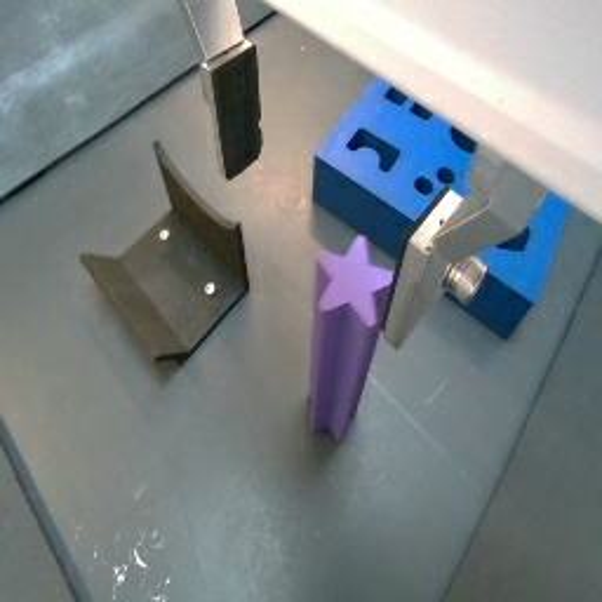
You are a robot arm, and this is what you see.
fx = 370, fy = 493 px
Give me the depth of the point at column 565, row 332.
About 35.0 cm from the camera.

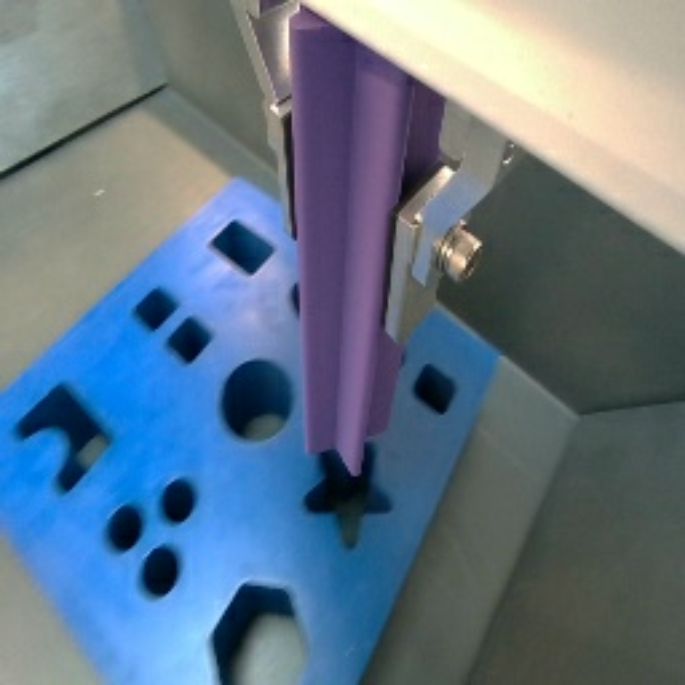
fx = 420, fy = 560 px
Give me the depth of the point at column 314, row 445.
About 19.8 cm from the camera.

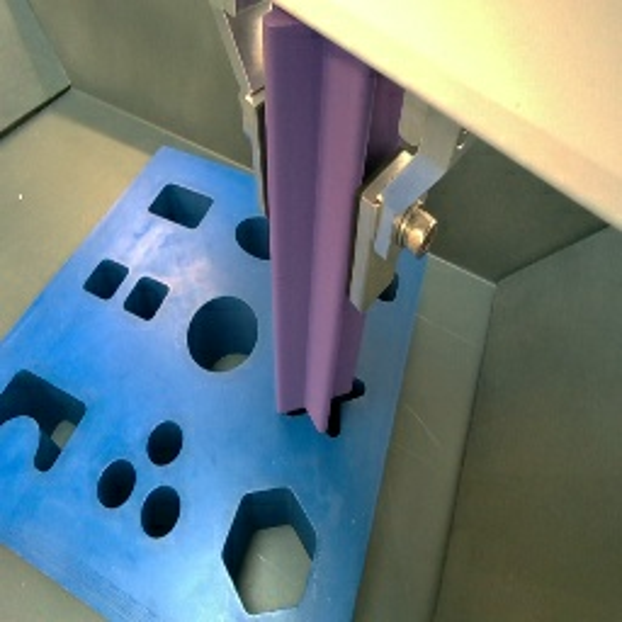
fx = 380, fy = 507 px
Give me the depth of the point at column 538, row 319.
About 25.9 cm from the camera.

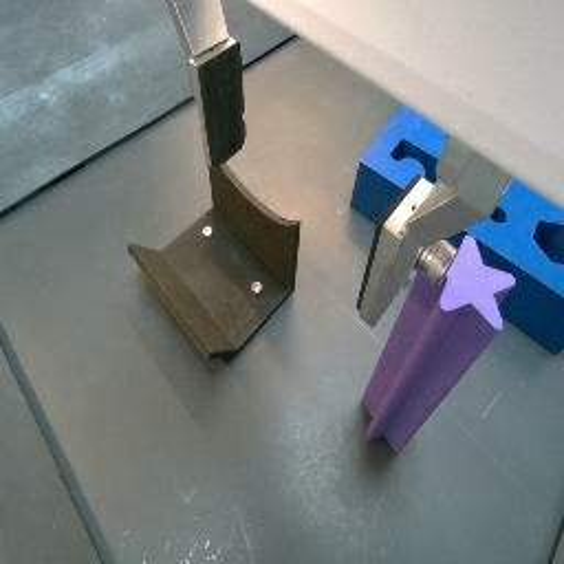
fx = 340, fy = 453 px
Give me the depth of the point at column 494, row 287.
About 16.6 cm from the camera.

